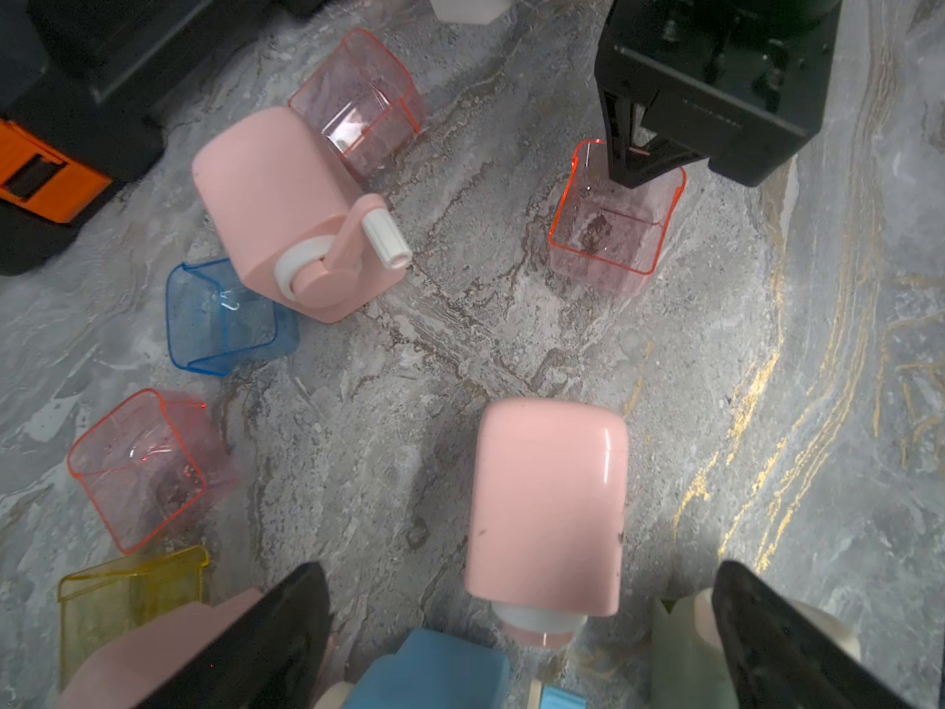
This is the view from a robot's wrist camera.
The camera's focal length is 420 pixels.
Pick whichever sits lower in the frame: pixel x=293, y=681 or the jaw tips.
Pixel x=293, y=681
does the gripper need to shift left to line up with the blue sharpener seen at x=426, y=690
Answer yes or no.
Yes
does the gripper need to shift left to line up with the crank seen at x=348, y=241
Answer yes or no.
Yes
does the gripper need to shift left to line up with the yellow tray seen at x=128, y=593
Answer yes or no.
Yes
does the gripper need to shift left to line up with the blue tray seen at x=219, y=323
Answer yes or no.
Yes
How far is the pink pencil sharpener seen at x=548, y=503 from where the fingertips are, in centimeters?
4.5 centimeters
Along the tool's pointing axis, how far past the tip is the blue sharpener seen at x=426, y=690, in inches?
0.9 inches
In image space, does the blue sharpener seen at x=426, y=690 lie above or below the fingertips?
Below
